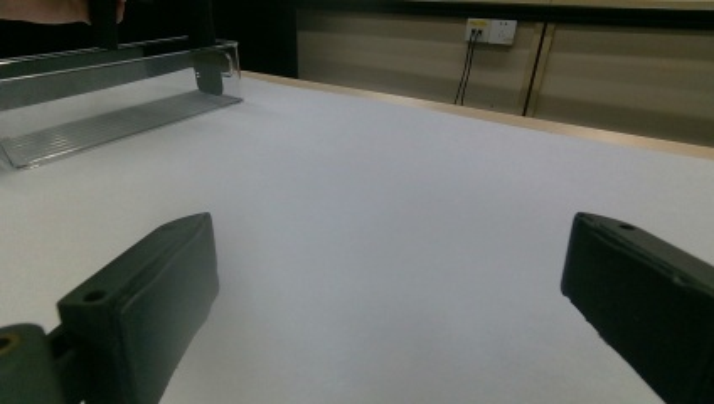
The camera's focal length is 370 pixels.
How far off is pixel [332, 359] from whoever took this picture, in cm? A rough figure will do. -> around 16 centimeters
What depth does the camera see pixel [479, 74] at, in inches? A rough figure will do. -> around 57 inches
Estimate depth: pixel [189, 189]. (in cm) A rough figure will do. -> around 29 centimeters
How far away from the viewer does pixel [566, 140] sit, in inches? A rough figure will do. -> around 14 inches
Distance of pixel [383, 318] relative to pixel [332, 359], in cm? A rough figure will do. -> around 3 centimeters
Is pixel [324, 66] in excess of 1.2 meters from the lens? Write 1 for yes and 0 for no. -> 1
